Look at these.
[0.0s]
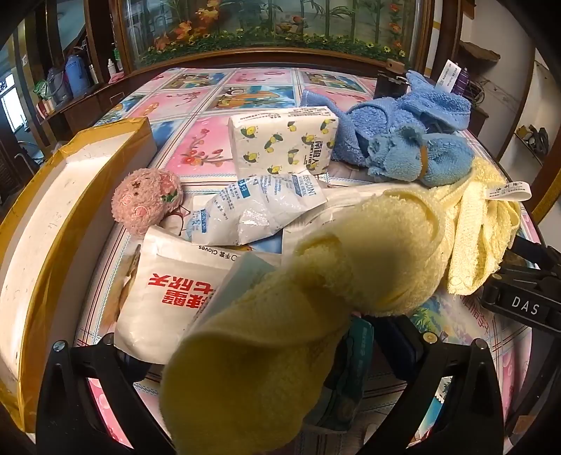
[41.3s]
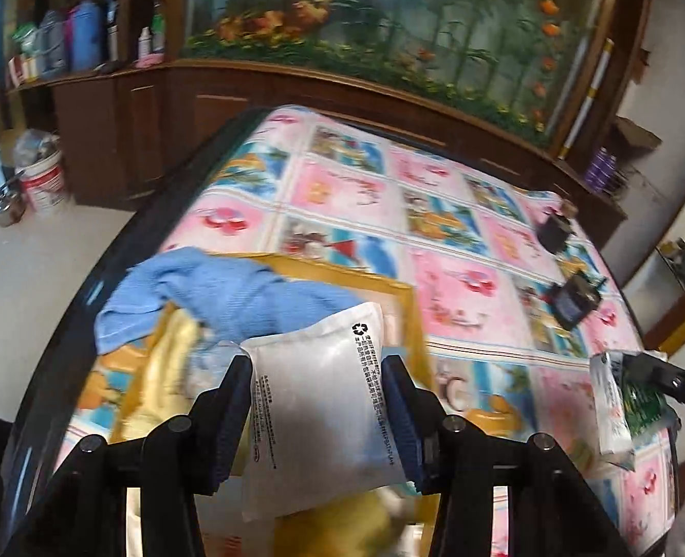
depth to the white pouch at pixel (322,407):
11.0 centimetres
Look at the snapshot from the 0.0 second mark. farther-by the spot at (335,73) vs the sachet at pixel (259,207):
31.1 centimetres
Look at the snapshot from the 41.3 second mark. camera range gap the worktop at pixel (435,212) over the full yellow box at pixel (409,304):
19.3 centimetres
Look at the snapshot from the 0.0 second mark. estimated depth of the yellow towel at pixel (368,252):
6.3 centimetres
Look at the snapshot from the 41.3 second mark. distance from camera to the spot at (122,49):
85.4 centimetres
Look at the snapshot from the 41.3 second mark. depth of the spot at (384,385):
11.2 centimetres
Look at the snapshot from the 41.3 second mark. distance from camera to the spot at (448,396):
24.9 centimetres
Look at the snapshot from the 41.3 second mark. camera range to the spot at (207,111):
114.2 centimetres
